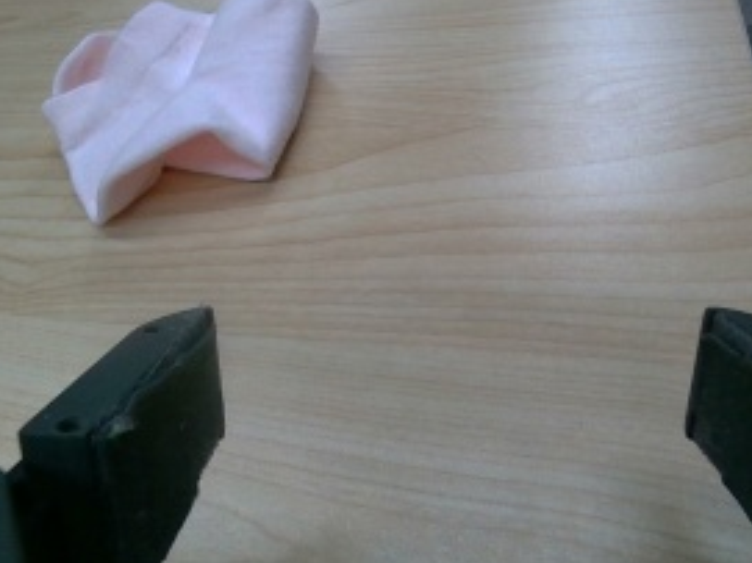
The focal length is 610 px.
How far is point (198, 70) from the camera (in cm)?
19.9
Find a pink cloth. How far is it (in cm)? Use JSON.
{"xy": [176, 90], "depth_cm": 19.9}
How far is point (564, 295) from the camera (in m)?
0.145
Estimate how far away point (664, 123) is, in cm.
18.1
